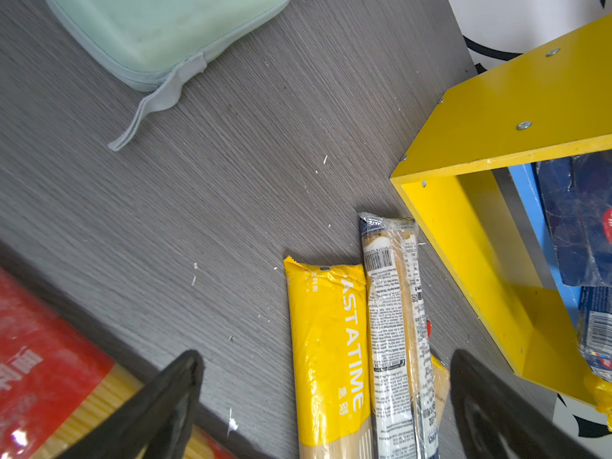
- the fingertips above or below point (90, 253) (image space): below
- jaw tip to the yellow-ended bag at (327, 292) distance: 0.15m
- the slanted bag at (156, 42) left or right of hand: left
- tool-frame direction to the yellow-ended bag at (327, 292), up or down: down
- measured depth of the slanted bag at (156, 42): 0.16m
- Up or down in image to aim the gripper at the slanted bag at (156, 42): up
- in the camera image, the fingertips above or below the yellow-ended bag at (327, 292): below
